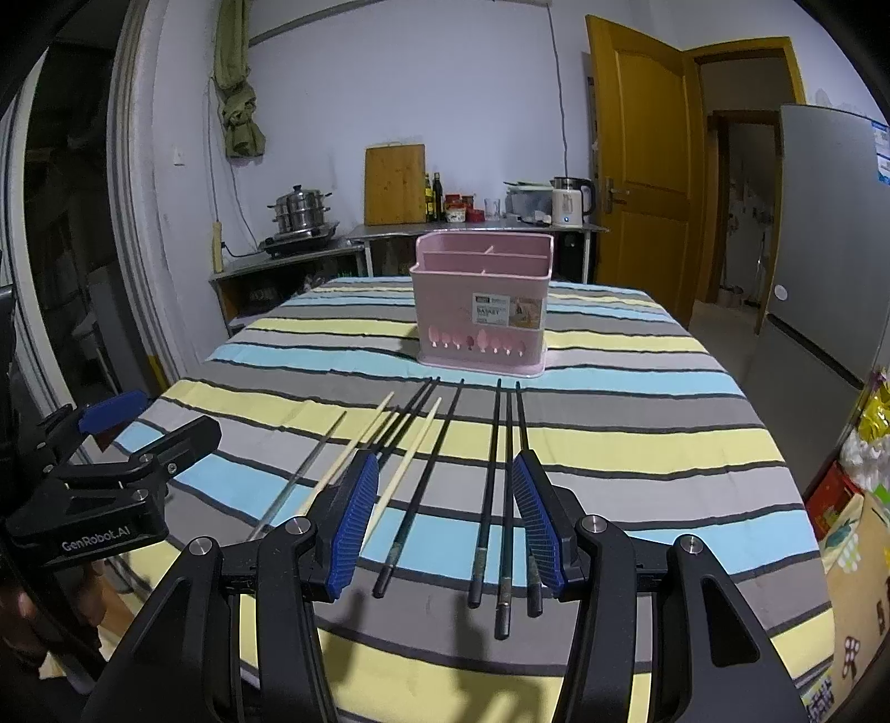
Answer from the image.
- Is the pink utensil basket at (x=480, y=287) narrow enough for a parallel gripper with a 8.9 cm stroke? (yes/no)
- No
- depth check: moving the black chopstick at (x=480, y=558) to the pink utensil basket at (x=480, y=287), does it go closer to the camera or farther from it?
- Farther
- Which way in the image, up or down, should the robot move the black chopstick at (x=480, y=558) to put it at the pink utensil basket at (x=480, y=287)?
- Up
